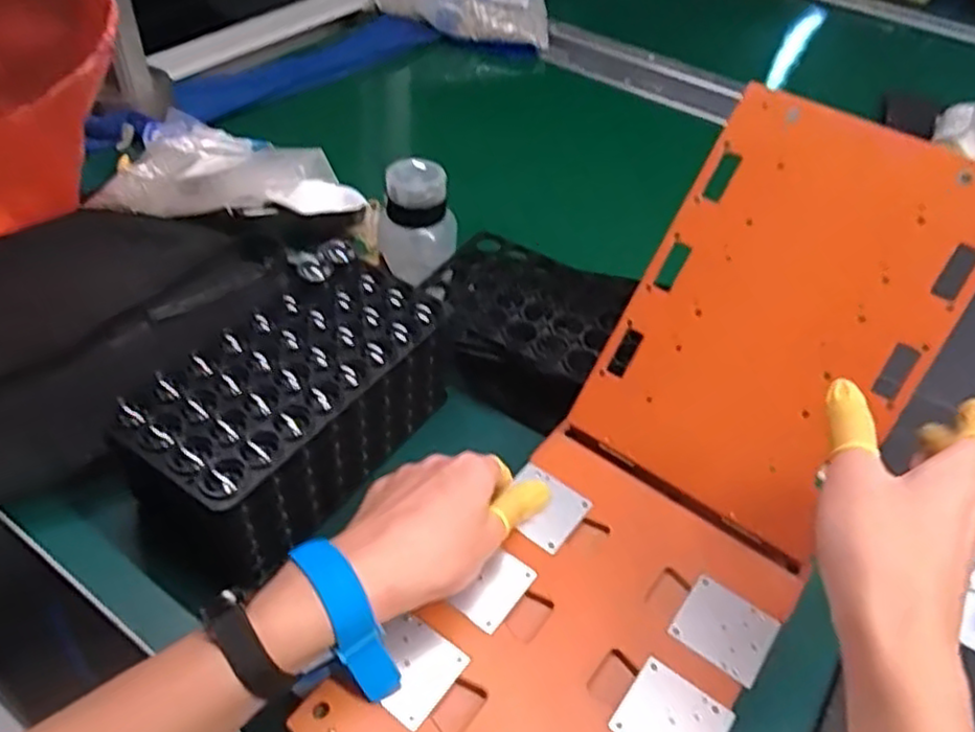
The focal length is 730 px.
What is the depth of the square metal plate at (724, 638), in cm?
39.1
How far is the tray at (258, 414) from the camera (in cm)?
46.1
